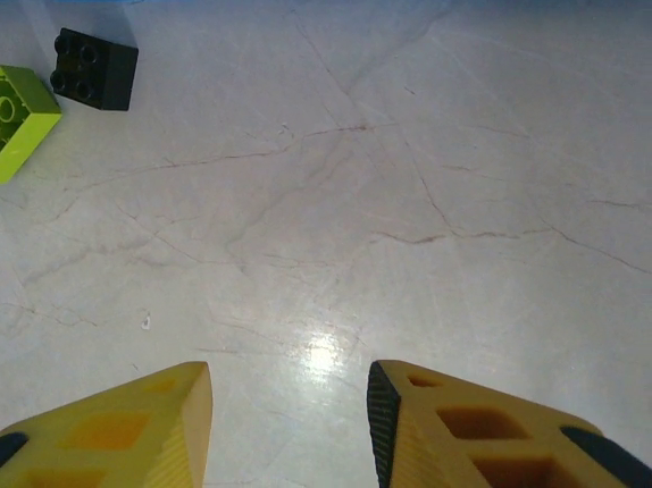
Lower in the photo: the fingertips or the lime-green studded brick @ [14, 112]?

the fingertips

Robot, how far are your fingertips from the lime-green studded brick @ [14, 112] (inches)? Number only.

8.4

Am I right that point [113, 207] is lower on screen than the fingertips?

no

